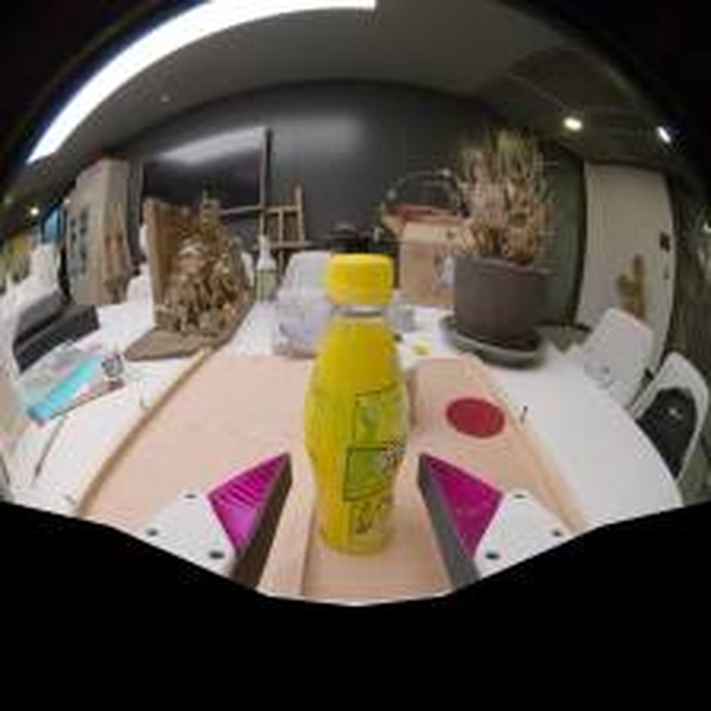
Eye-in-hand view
In Hebrew reading order, which of the yellow bottle at (357, 404) or the red disc would be read first?
(1) the red disc
(2) the yellow bottle
(1) the red disc
The gripper is over the red disc and must go to the yellow bottle at (357, 404). Which way across the image should it move, left or right?
(1) left
(2) right
(1) left
If someone denied that the yellow bottle at (357, 404) is farther from the camera than the red disc, would they be right or wrong?
(1) right
(2) wrong
(1) right
Moving straight at a fixed speed, which of the yellow bottle at (357, 404) or the red disc would take the camera fewer seconds to touch?
(1) the yellow bottle
(2) the red disc
(1) the yellow bottle
Drag the tan board at (236, 414) horizontally toward the nearest side edge of the frame. Which of its sides is at the back, right or left?
(1) left
(2) right
(2) right
